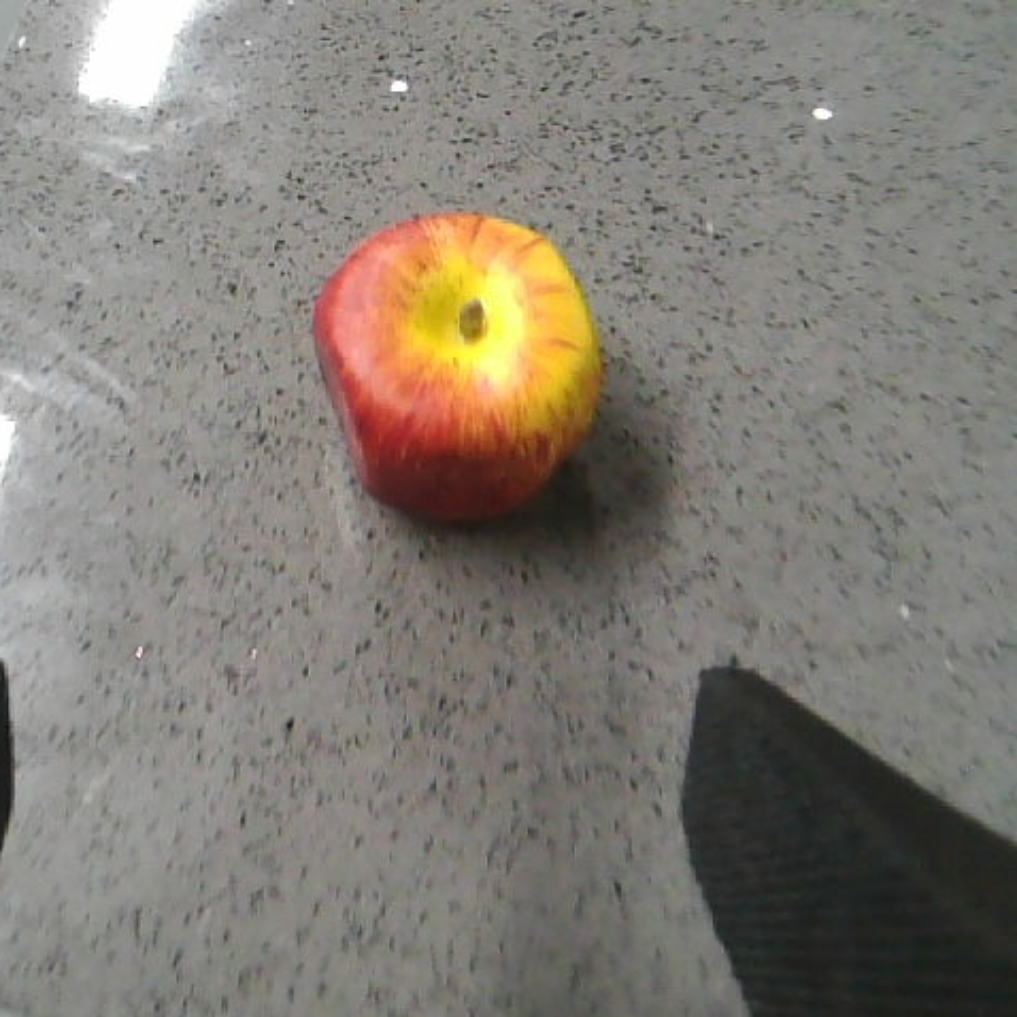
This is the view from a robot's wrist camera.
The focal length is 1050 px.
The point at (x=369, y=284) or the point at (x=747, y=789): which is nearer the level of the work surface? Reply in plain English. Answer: It's the point at (x=369, y=284).
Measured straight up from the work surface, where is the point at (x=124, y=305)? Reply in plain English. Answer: Its height is 0.0 in.
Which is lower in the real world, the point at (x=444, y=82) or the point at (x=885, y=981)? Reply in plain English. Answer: The point at (x=444, y=82) is lower.
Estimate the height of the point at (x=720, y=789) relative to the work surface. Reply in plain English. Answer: Its height is 6.3 in.
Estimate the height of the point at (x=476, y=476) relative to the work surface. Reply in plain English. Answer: Its height is 1.8 in.
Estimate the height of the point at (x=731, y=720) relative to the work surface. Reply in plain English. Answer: Its height is 6.4 in.
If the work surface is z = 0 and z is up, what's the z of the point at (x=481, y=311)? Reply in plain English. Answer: It's 2.5 in up.
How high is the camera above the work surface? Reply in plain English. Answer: The camera is at 10.7 in.
